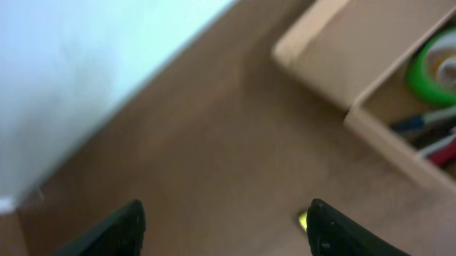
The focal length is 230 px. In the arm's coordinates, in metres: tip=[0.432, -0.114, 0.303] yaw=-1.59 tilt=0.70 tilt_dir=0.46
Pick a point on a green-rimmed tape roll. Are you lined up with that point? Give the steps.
Green-rimmed tape roll: at (426, 88)
Going straight down, the gripper lands at: (296, 176)
Offset right in the picture ≈ 0.180 m
Offset up in the picture ≈ 0.124 m
Picture right, in the arm's axes = (cos(yaw), sin(yaw)) = (cos(-1.59), sin(-1.59)) = (-0.019, -1.000)
Picture up, in the arm's axes = (-sin(yaw), cos(yaw)) = (1.000, -0.019)
Move = offset right * picture right + offset up * picture up = 0.180 * (-0.019, -1.000) + 0.124 * (1.000, -0.019) = (0.121, -0.182) m
New position = tip + move = (0.432, -0.114) + (0.121, -0.182) = (0.553, -0.296) m
Distance to move = sqrt(0.121^2 + (-0.182)^2) = 0.219 m
Lined up (within 0.02 m)? 0.219 >= 0.02, so no
